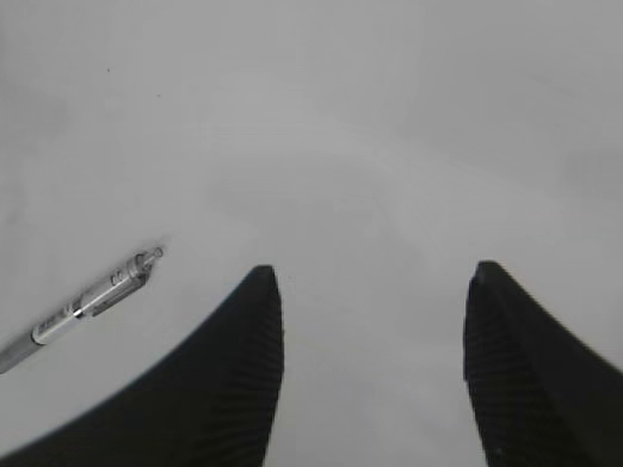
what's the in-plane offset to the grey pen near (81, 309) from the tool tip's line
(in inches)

6.2 left, then 5.5 down

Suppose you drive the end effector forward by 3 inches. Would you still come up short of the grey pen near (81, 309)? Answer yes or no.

yes

